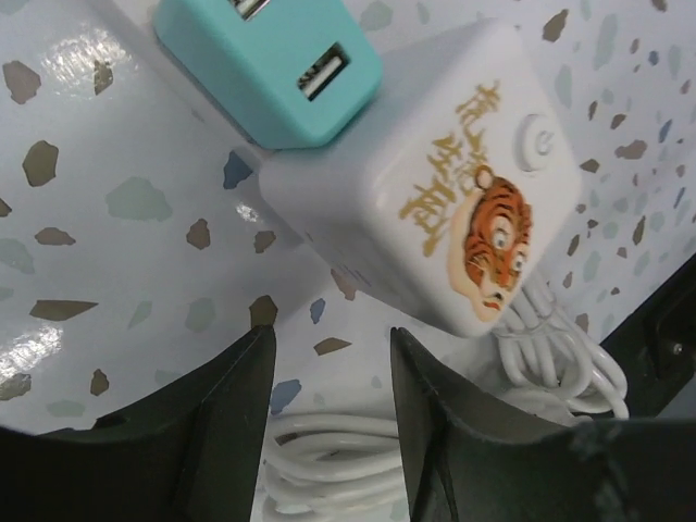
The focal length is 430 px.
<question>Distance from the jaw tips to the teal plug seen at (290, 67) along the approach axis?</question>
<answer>About 7 millimeters.</answer>
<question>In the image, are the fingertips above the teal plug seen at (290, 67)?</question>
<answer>No.</answer>
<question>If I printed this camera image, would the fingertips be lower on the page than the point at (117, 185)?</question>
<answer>Yes.</answer>
